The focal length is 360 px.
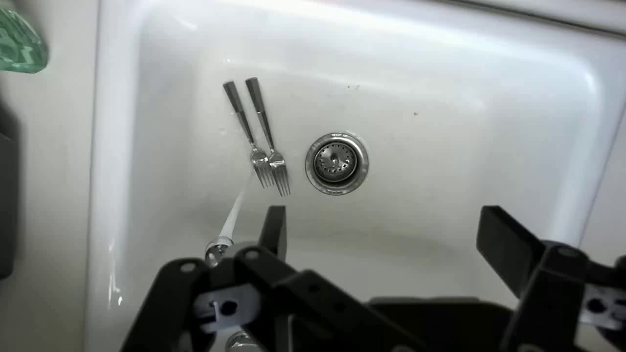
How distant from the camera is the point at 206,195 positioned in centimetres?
62.6

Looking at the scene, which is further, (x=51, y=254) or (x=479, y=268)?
(x=479, y=268)

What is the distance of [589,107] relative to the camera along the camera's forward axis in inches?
21.84

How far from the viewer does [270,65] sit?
0.59 m

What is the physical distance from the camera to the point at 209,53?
22.33 inches

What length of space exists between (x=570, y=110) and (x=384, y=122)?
0.29 metres

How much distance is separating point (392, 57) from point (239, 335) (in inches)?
18.67

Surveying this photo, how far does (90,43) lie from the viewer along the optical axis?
402mm

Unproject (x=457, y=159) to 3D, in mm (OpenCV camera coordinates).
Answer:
(254, -33, 640)

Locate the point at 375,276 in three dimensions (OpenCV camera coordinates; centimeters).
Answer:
(11.3, 18.5, 66.9)

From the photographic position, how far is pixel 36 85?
0.41 m

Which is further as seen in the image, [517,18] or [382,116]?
[382,116]

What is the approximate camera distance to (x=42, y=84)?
0.41m

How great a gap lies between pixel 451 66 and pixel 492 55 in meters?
0.06

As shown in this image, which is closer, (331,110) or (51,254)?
(51,254)

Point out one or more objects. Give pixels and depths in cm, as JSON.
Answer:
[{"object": "drain", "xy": [337, 164], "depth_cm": 65.2}]

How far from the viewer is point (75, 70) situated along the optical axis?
406 millimetres

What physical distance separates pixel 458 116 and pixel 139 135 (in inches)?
19.85
